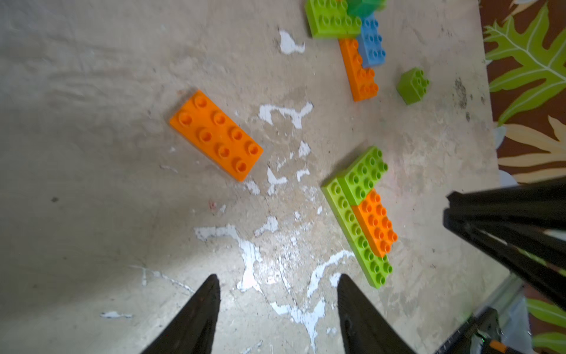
Suppose you stand behind the camera facing the same way. Which shoulder, right or left, is the longer lime green brick located at column 376, row 267 closer to?
right

Which direction of camera yaw, right or left, would bring the small orange studded brick located at column 370, row 213 closer to the middle of the image?
right

Which side of centre would the longer lime green brick located at column 376, row 267 appear on in a copy of this photo wrongly mirrored left-to-right once, right or left?
left

